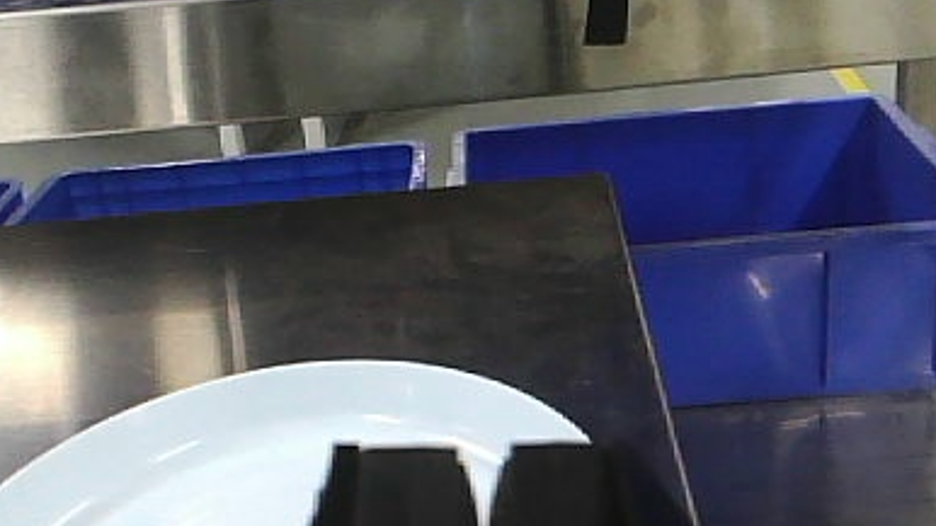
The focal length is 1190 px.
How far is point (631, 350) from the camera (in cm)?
41.9
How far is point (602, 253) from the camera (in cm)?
48.9
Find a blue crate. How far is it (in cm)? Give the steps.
Location: (786, 301)
Edges: (726, 109), (748, 399)
Size in pixels = sqrt((748 - 726)**2 + (399 - 109)**2) = 291 px
True size ~ 27.2 cm
Depth = focal length * true size / size in pixels = 1190 * 27.2 / 291 = 111.2 cm
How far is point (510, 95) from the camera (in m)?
0.55
